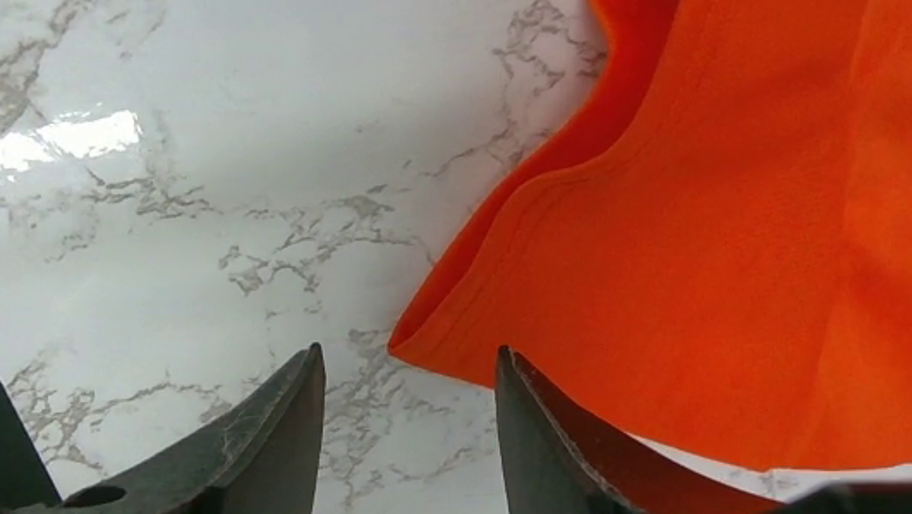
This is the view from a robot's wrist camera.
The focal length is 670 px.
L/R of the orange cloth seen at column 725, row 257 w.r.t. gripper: right
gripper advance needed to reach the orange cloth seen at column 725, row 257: 4.3 cm
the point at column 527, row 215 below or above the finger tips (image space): above
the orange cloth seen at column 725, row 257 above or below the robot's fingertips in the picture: above
